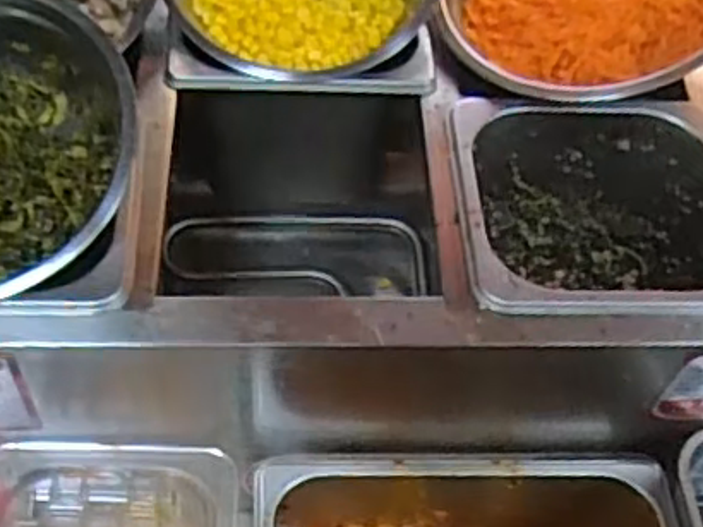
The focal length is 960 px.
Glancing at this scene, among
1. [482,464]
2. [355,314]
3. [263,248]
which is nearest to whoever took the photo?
[355,314]

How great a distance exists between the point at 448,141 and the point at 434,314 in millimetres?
128

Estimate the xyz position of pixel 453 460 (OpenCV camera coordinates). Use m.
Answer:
(0.065, 0.126, 0.603)

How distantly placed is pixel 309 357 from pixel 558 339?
0.17m

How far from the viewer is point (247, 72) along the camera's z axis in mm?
635

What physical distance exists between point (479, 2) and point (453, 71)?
0.07 metres

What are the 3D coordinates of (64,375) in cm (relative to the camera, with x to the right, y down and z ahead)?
(-18.1, 7.0, 59.4)

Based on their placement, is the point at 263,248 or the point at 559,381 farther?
the point at 263,248

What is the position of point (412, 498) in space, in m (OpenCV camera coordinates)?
(0.039, 0.152, 0.608)

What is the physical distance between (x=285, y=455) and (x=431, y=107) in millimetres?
237

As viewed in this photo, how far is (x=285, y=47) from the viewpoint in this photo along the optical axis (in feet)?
2.13

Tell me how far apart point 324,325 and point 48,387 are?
7.70 inches

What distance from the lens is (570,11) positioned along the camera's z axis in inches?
25.82

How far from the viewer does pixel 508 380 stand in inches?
25.44

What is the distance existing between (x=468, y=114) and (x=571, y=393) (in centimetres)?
19.9

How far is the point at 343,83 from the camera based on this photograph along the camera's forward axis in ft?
2.11

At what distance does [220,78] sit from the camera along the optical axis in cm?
62.7

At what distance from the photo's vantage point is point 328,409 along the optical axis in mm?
626

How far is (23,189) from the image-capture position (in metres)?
0.53

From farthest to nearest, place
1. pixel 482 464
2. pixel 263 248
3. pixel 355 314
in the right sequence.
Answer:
pixel 263 248
pixel 482 464
pixel 355 314

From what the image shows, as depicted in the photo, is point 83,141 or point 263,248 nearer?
point 83,141

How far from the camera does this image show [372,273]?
0.81m
